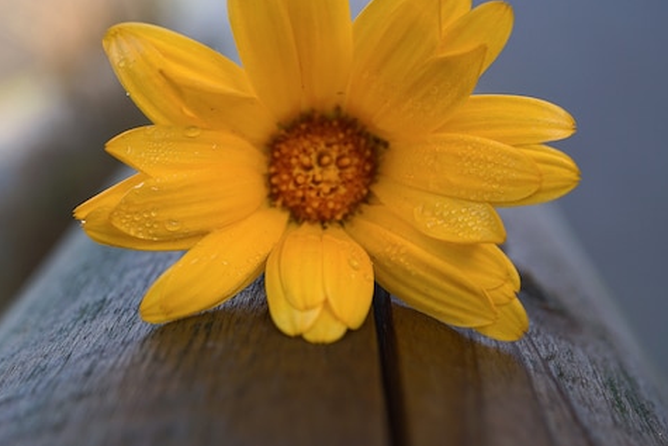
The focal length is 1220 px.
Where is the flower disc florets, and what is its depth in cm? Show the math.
Position in the image: (322, 168)
Endpoints: (273, 203), (367, 132)
Size in the image = √((367 − 273)² + (203 − 132)²) = 118 px
Real size ≈ 1.6 cm
Distance = focal length × real size / size in the image = 1220 × 1.6 / 118 = 16.5 cm
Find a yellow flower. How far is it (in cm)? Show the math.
Position in the image: (329, 149)
Endpoints: (110, 145), (574, 166)
Size in the image = √((574 − 110)² + (166 − 145)²) = 464 px
Real size ≈ 6.1 cm
Distance = focal length × real size / size in the image = 1220 × 6.1 / 464 = 16.0 cm
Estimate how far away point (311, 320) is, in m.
0.15
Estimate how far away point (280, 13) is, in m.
0.16
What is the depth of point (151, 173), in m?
0.16
